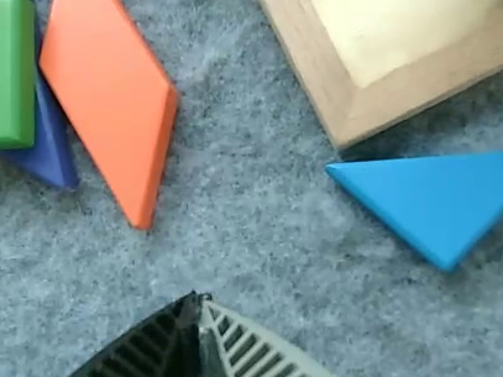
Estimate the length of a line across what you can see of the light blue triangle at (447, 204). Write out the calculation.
True span ≈ 2.3 cm
Endpoints: (444, 155), (452, 269)
Apparent span = √((452 − 444)² + (269 − 155)²) = 114 px
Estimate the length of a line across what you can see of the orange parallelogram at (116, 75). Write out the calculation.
True span ≈ 2.5 cm
Endpoints: (62, 108), (154, 53)
Apparent span = √((154 − 62)² + (108 − 53)²) = 107 px
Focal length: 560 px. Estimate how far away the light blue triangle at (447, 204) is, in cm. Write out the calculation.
Distance from the camera = focal length × true span / apparent span = 560 × 2.3 / 114 = 11.3 cm
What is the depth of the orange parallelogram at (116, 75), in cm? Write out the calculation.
Distance from the camera = focal length × true span / apparent span = 560 × 2.5 / 107 = 13.1 cm
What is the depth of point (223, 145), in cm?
13.1
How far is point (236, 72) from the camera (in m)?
0.132
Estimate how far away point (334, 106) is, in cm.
12.1
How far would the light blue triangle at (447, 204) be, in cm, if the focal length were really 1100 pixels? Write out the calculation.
Distance from the camera = focal length × true span / apparent span = 1100 × 2.3 / 114 = 22.2 cm
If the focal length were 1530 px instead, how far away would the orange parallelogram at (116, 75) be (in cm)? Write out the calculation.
Distance from the camera = focal length × true span / apparent span = 1530 × 2.5 / 107 = 35.7 cm
